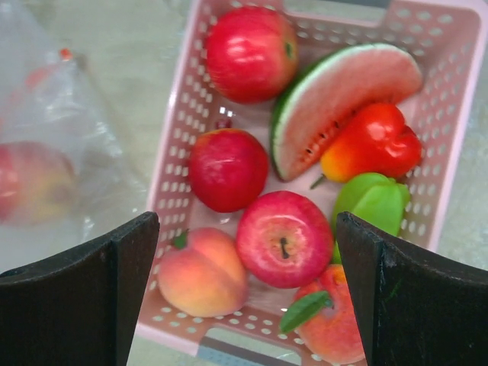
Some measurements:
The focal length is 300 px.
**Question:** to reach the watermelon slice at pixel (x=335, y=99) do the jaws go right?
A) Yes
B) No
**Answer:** A

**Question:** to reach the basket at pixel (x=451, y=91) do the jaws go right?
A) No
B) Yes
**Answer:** B

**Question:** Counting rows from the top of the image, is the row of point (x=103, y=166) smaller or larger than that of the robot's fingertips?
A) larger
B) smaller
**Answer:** B

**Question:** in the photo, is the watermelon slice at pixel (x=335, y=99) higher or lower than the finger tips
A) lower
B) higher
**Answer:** B

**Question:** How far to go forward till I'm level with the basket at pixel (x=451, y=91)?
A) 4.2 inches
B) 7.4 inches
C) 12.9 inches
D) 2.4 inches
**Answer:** A

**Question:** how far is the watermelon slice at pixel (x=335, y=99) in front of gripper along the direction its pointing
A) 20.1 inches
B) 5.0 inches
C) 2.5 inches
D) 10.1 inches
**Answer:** B

